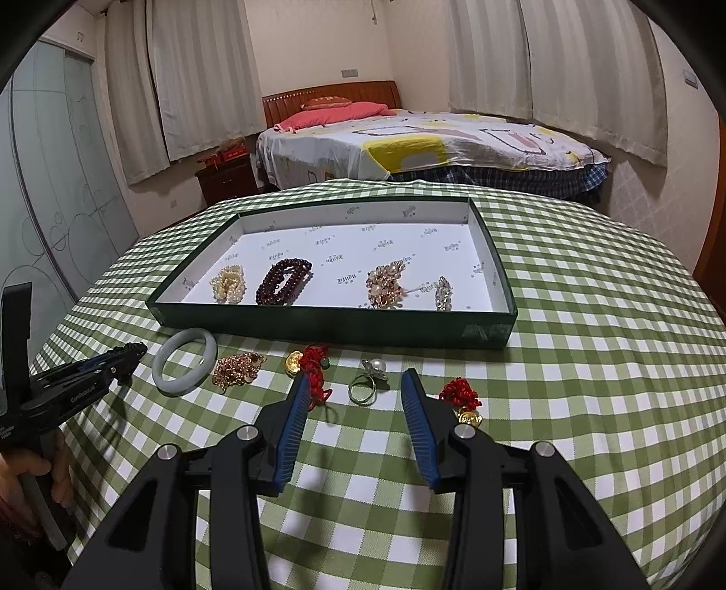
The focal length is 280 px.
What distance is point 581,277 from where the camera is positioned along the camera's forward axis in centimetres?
21.5

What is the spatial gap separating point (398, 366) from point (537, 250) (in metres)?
0.23

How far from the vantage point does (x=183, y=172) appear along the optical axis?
1.91 metres

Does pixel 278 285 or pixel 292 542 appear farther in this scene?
pixel 278 285

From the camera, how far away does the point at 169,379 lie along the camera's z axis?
19.6 centimetres

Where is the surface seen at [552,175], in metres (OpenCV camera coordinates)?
(0.751, -0.514, 0.757)

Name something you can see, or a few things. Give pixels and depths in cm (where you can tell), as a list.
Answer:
- green tray [333,325]: 18.7 cm
- nightstand [227,179]: 185.8 cm
- red-cord gold charm [313,369]
- pearl bracelet [228,282]
- ring [365,390]
- bangle [185,365]

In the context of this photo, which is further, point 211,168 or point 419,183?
point 211,168

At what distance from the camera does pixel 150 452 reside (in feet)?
0.47

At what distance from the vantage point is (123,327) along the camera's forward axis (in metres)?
0.27

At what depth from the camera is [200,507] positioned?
0.376ft

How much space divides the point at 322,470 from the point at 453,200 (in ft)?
1.02

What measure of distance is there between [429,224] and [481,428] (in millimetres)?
255

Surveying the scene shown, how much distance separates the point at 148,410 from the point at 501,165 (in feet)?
3.08

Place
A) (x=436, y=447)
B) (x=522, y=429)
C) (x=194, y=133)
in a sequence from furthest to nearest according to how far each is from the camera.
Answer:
(x=194, y=133)
(x=522, y=429)
(x=436, y=447)

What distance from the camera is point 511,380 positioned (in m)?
0.15

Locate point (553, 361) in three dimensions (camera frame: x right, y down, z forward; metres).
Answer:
(0.142, 0.035, 0.157)

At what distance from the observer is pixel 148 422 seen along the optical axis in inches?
6.40
